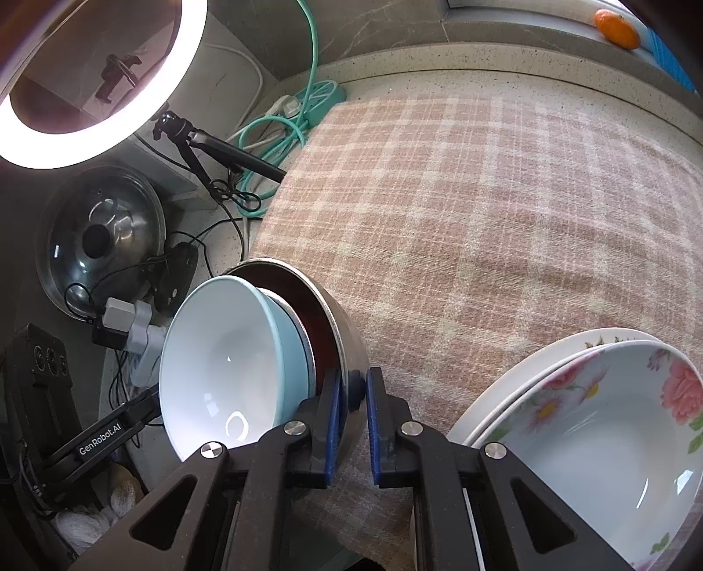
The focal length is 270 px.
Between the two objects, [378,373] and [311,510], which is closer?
[378,373]

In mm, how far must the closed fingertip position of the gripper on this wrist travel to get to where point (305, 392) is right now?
29

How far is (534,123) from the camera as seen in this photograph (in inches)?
6.63

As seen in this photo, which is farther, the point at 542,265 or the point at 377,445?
the point at 542,265

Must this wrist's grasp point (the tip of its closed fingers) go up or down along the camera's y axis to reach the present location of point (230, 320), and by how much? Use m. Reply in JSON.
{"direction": "up", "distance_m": 0.028}

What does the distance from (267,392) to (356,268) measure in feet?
0.381

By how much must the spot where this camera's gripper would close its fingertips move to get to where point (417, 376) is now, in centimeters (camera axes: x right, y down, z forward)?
(4.0, 0.9, 3.6)

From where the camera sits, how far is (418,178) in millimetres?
204

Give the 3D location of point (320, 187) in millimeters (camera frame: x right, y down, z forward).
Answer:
(-32, -117, 251)

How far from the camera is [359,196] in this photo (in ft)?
0.739

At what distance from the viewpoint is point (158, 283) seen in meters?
0.404

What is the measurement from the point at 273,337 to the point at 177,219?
553 mm

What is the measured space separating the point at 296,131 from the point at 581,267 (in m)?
0.355

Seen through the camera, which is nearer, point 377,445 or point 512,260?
point 377,445

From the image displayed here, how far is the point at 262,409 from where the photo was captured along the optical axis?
0.130 m

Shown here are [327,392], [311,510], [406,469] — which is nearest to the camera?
[406,469]

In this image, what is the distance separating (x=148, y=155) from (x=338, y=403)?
458mm

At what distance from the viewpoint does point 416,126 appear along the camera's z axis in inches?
8.86

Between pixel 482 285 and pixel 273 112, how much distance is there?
1.221 ft

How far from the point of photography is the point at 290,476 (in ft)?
0.218

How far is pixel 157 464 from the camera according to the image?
311 mm

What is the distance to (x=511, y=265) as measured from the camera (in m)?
0.154

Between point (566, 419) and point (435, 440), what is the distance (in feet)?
0.239

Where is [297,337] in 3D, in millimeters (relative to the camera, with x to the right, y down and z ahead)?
(-24, 14, 112)

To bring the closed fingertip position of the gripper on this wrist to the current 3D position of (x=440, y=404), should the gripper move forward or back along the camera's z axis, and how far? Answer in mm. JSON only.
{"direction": "forward", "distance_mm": 24}

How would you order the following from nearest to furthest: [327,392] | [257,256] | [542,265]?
1. [327,392]
2. [542,265]
3. [257,256]

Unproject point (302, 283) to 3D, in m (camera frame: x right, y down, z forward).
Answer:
(-0.025, -0.010, 0.132)
